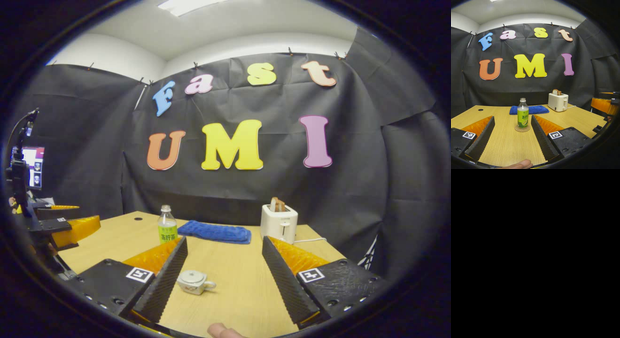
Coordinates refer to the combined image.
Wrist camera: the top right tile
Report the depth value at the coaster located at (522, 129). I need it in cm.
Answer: 31.2 centimetres.
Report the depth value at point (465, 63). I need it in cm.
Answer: 60.2 centimetres.
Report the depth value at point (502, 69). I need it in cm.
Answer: 70.4 centimetres.
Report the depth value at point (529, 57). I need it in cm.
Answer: 74.4 centimetres.
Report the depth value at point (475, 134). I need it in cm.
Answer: 4.7 centimetres.
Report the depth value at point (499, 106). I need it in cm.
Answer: 69.1 centimetres.
